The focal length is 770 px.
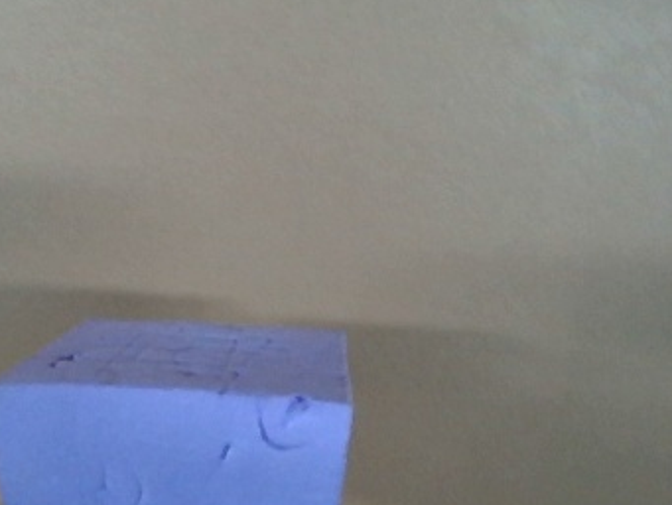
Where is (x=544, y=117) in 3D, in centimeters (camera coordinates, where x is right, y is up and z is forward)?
(6.5, 4.3, 25.6)

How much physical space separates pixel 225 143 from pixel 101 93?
0.04 m

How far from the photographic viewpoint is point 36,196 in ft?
0.82

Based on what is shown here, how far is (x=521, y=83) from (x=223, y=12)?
0.10 metres

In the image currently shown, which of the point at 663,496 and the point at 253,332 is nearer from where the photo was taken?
the point at 253,332

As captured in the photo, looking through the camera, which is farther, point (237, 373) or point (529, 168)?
point (529, 168)

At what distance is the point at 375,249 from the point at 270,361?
116 mm

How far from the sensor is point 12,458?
124 millimetres

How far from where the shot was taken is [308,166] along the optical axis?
0.835ft

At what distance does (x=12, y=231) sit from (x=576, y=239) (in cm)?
18.9

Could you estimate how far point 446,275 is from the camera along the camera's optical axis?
26.3cm

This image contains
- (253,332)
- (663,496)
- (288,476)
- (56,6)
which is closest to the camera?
(288,476)

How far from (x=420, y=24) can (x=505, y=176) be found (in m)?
0.06

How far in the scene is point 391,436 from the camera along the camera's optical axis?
0.27 metres

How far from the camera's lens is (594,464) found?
27.7cm

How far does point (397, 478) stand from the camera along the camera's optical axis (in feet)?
0.90

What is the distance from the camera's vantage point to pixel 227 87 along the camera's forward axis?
0.25m

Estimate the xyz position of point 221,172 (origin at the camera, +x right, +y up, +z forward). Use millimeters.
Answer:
(-38, 27, 253)

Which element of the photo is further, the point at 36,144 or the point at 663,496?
the point at 663,496

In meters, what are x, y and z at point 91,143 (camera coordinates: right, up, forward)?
(-0.082, 0.037, 0.249)

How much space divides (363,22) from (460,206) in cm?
6.7

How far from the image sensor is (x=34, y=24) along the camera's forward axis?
0.793 ft

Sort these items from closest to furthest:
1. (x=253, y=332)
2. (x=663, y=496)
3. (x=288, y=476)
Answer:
(x=288, y=476) → (x=253, y=332) → (x=663, y=496)
